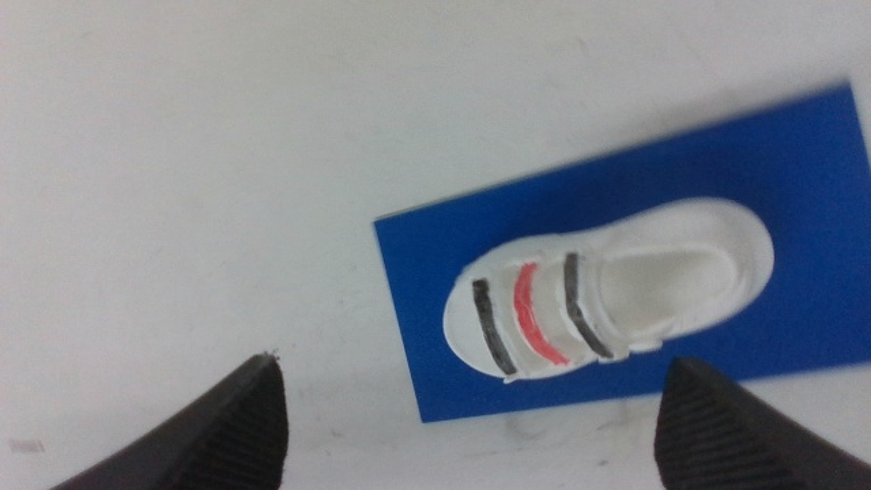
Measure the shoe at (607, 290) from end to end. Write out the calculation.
Real size ~ 13.0 cm
Edges: (443, 330), (771, 251)
Apparent size = sqrt((771 - 443)**2 + (330 - 251)**2) = 337 px
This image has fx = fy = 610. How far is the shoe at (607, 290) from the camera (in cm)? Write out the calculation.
Distance from the camera = focal length * real size / apparent size = 610 * 13.0 / 337 = 23.5 cm
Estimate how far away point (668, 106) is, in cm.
24.1
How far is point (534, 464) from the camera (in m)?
0.267
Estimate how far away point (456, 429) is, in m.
0.278
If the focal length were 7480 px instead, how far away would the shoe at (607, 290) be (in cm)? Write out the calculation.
Distance from the camera = focal length * real size / apparent size = 7480 * 13.0 / 337 = 288.5 cm
